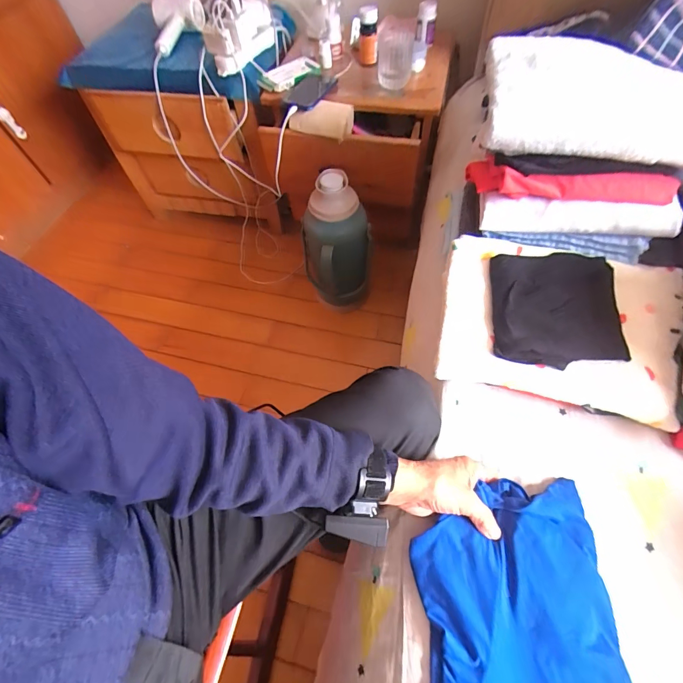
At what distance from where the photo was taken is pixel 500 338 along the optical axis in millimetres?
479

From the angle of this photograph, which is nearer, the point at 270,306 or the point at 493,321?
the point at 493,321

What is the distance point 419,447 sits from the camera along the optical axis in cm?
43.8

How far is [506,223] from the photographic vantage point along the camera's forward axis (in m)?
0.559

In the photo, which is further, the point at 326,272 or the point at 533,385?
the point at 326,272

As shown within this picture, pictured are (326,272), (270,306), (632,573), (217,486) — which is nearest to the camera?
(217,486)

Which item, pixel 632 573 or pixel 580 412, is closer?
pixel 632 573

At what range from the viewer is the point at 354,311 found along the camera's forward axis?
1.089 meters

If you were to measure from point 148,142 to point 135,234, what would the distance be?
0.401m

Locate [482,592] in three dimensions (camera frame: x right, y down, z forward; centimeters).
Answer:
(15.0, 26.6, 39.5)

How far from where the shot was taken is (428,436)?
0.442 m

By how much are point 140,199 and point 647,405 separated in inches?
58.95

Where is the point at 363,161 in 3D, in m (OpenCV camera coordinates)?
(0.053, -0.424, 0.876)

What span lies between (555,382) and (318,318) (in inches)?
27.92

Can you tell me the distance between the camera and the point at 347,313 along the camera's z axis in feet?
3.569

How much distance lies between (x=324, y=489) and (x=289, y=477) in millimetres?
39

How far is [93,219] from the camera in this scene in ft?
4.346

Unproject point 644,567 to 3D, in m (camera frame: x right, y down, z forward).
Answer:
(0.340, 0.254, 0.418)

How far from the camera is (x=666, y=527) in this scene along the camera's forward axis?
0.435 m

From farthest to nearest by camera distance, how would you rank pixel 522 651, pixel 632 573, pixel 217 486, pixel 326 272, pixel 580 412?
1. pixel 326 272
2. pixel 580 412
3. pixel 632 573
4. pixel 522 651
5. pixel 217 486

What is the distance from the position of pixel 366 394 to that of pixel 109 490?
0.907ft

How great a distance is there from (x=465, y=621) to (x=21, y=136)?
1683mm

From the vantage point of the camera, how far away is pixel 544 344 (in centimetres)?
46.2
